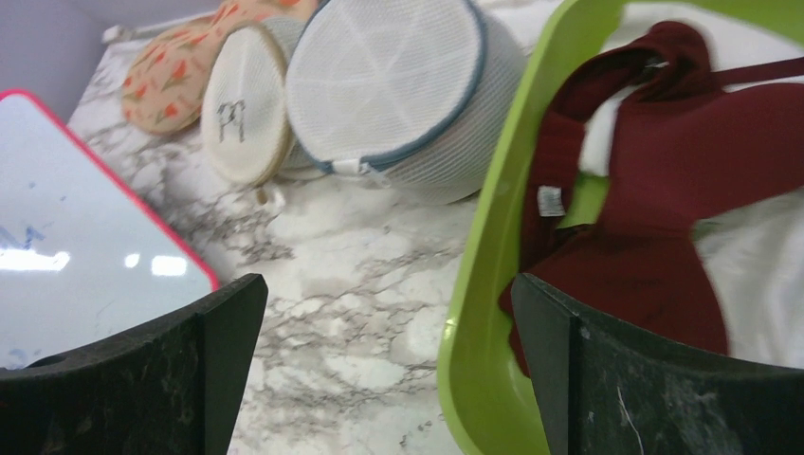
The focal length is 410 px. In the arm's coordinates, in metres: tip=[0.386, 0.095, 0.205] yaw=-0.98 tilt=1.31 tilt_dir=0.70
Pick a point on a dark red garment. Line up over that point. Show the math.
Dark red garment: at (707, 144)
Where the gripper would land: (470, 333)
Gap right in the image ≈ 0.139 m
Gap up in the image ≈ 0.079 m
Image right, in the arm's axes = (cos(yaw), sin(yaw)) = (cos(-0.98), sin(-0.98)) = (0.557, -0.830)
Image up, in the arm's axes = (-sin(yaw), cos(yaw)) = (0.830, 0.557)
Move = gap right × image right + gap up × image up = 0.139 × (0.557, -0.830) + 0.079 × (0.830, 0.557) = (0.143, -0.071) m
New position = tip + move = (0.386, 0.095) + (0.143, -0.071) = (0.529, 0.024) m
Distance to move = √(0.143² + (-0.071)²) = 0.160 m
Lined up to begin with (within 0.02 m)? 0.160 ≥ 0.02, so no
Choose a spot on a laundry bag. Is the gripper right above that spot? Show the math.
Laundry bag: at (406, 68)
Where the gripper would land: (470, 333)
Gap right in the image ≈ -0.023 m
Gap up in the image ≈ 0.185 m
Image right, in the arm's axes = (cos(yaw), sin(yaw)) = (cos(-0.98), sin(-0.98)) = (0.557, -0.830)
Image up, in the arm's axes = (-sin(yaw), cos(yaw)) = (0.830, 0.557)
Move = gap right × image right + gap up × image up = -0.023 × (0.557, -0.830) + 0.185 × (0.830, 0.557) = (0.141, 0.122) m
New position = tip + move = (0.386, 0.095) + (0.141, 0.122) = (0.527, 0.217) m
Distance to move = √(0.141² + 0.122²) = 0.186 m
Lined up (within 0.02 m)? 0.186 ≥ 0.02, so no
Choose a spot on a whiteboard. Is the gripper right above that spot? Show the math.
Whiteboard: at (99, 269)
Where the gripper would land: (470, 333)
Gap right in the image ≈ -0.361 m
Gap up in the image ≈ 0.084 m
Image right, in the arm's axes = (cos(yaw), sin(yaw)) = (cos(-0.98), sin(-0.98)) = (0.557, -0.830)
Image up, in the arm's axes = (-sin(yaw), cos(yaw)) = (0.830, 0.557)
Move = gap right × image right + gap up × image up = -0.361 × (0.557, -0.830) + 0.084 × (0.830, 0.557) = (-0.131, 0.346) m
New position = tip + move = (0.386, 0.095) + (-0.131, 0.346) = (0.255, 0.441) m
Distance to move = √((-0.131)² + 0.346²) = 0.370 m
Lined up (within 0.02 m)? 0.370 ≥ 0.02, so no
